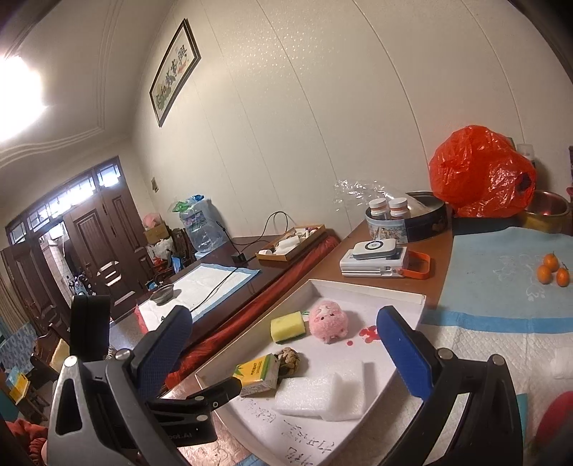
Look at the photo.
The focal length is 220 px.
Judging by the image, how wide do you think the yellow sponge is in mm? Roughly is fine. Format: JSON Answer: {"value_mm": 62}
